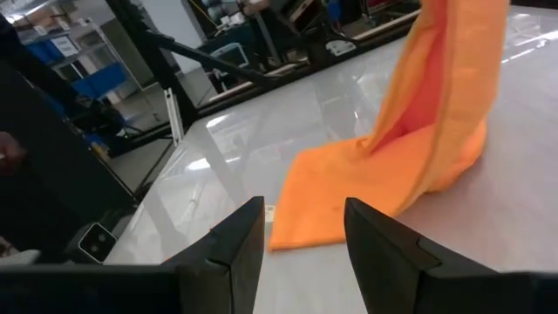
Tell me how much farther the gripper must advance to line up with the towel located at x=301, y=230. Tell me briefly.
About 0.145 m.
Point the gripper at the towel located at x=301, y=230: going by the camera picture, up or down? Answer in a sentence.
Move the hand down.
